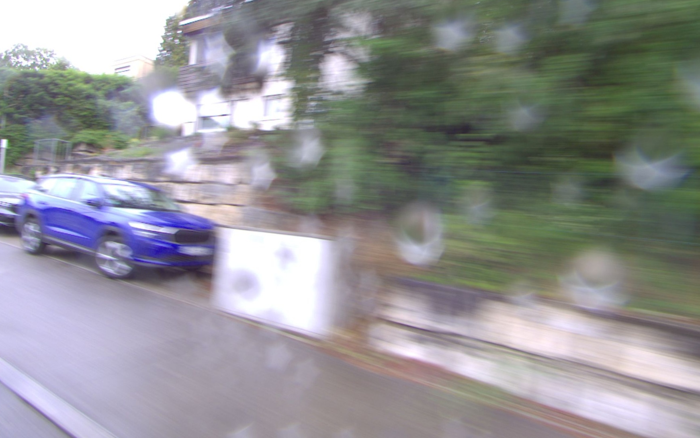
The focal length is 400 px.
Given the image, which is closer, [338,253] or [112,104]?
[338,253]

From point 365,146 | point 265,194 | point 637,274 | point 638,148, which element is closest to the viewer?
point 637,274

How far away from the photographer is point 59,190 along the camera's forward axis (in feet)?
26.0

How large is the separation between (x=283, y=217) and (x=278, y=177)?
82cm

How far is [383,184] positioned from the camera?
5.87 metres

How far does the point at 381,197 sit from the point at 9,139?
669 inches

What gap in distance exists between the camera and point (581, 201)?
4.90 metres

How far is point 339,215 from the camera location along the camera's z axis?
6.65m

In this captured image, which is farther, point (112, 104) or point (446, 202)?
point (112, 104)

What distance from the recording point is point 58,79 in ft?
55.6

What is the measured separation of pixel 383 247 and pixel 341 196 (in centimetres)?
129

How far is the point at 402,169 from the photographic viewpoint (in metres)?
6.60

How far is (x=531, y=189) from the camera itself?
531cm

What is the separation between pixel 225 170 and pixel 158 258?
11.2 ft

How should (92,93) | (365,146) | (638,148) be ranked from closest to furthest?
(638,148) < (365,146) < (92,93)

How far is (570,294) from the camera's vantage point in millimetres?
3979

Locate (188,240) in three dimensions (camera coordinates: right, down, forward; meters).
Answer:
(-2.84, 0.36, 7.03)

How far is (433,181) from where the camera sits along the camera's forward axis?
623 centimetres

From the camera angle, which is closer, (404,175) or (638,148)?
(638,148)

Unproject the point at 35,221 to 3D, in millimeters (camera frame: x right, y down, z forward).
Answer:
(-6167, 56, 7894)

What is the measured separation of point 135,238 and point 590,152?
6699 mm

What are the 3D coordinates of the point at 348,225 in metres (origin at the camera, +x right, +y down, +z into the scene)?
(-0.02, 0.09, 6.37)

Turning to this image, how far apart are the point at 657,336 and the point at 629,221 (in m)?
1.72
